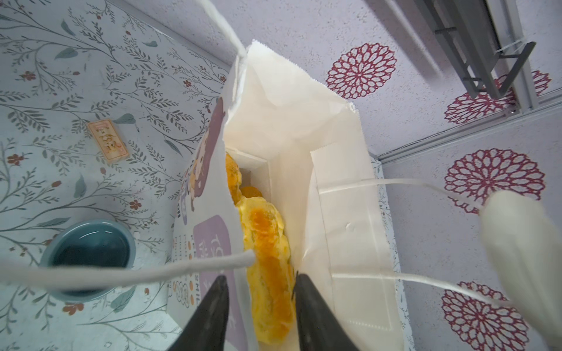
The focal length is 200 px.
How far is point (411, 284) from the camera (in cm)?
70.8
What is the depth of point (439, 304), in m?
0.642
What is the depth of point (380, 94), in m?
0.586
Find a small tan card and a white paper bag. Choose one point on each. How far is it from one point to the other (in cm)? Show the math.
Small tan card: pixel (110, 143), depth ~ 29.0 cm
White paper bag: pixel (285, 127), depth ~ 21.4 cm
Offset across the image ~ 25.0 cm
Depth offset = 29.0 - 21.4 = 7.6 cm
Total distance = sqrt(offset across the image**2 + depth offset**2) = sqrt(25.0**2 + 7.6**2) = 26.1 cm
